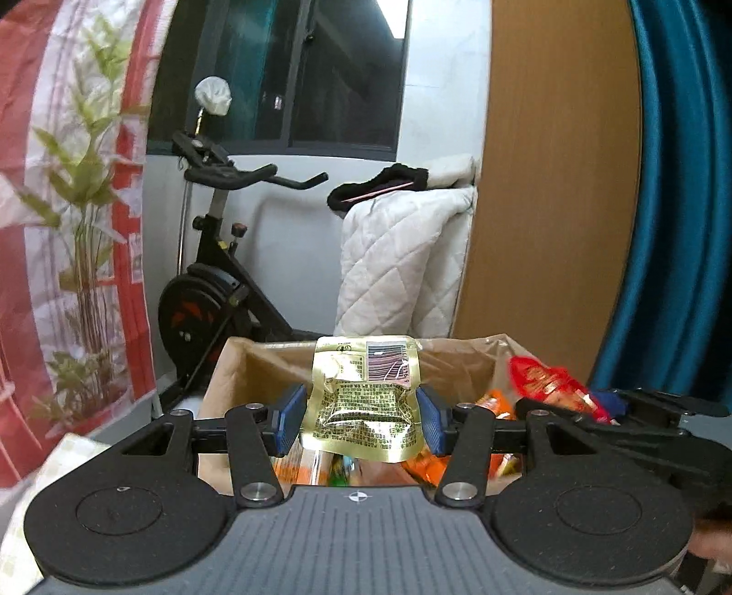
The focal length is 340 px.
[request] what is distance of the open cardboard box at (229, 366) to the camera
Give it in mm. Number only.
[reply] 267
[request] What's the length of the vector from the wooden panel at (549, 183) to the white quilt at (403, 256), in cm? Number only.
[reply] 34.3
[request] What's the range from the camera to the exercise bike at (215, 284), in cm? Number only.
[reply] 108.4
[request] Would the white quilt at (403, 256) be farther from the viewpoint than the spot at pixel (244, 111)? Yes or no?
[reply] no
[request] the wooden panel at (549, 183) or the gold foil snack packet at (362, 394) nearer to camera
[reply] gold foil snack packet
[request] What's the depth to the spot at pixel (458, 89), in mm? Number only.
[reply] 983
